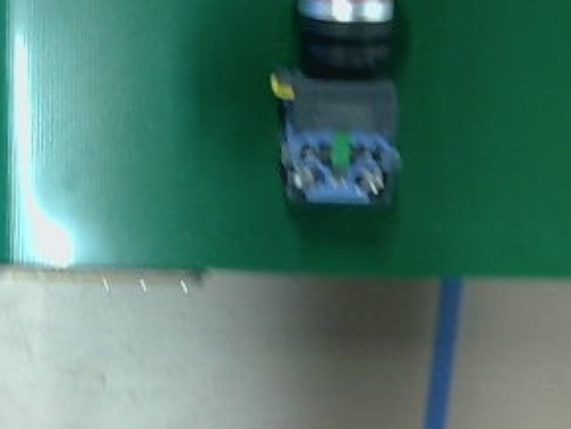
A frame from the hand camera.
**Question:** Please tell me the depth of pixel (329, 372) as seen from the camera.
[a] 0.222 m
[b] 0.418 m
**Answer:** [b] 0.418 m

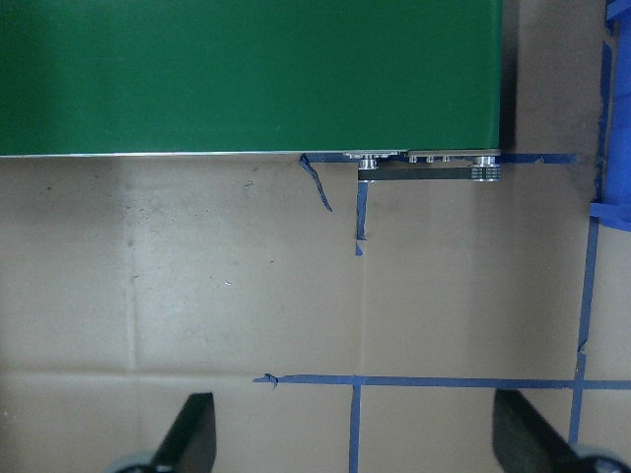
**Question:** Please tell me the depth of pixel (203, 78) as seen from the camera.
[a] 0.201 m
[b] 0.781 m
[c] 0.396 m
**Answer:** [c] 0.396 m

